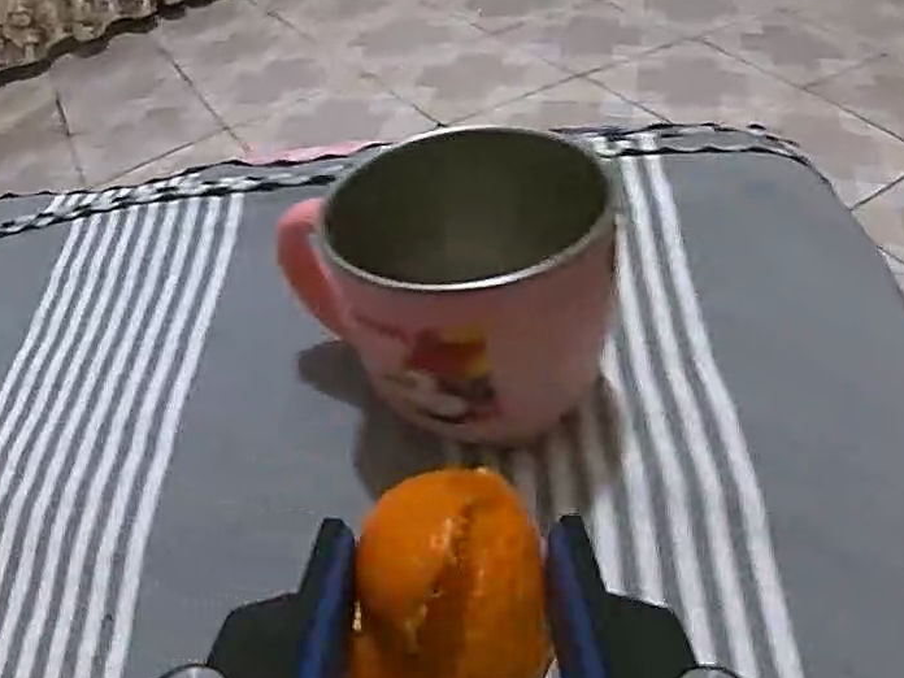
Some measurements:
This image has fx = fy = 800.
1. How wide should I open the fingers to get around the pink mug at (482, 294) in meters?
~0.080 metres
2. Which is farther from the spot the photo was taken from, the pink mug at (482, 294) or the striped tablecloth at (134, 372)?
the striped tablecloth
